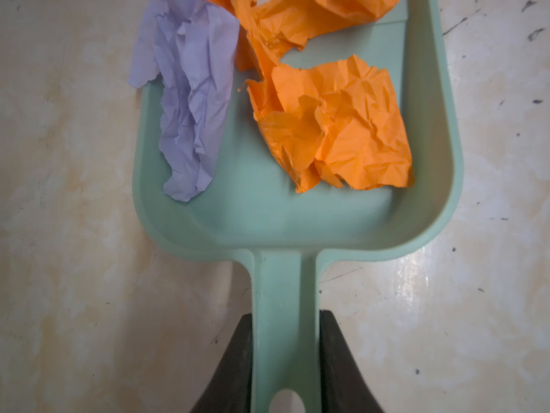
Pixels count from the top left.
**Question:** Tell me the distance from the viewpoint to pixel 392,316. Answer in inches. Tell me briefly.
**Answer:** The z-distance from the camera to pixel 392,316 is 4.6 in.

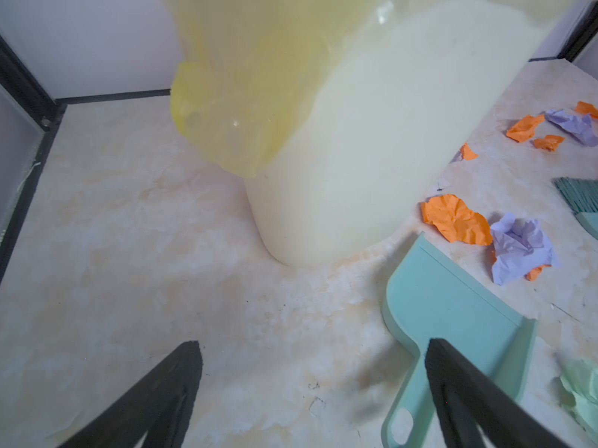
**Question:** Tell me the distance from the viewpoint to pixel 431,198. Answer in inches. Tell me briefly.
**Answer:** The z-distance from the camera to pixel 431,198 is 13.4 in.

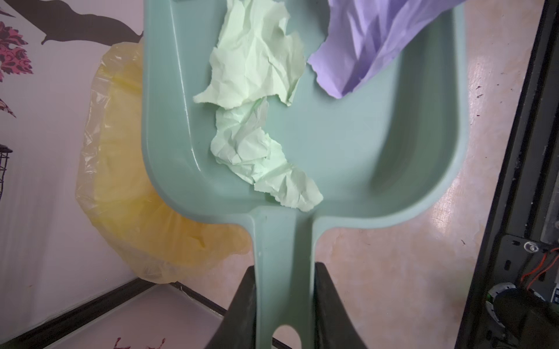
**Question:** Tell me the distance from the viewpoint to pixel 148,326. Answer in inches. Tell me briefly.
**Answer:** The z-distance from the camera to pixel 148,326 is 18.3 in.

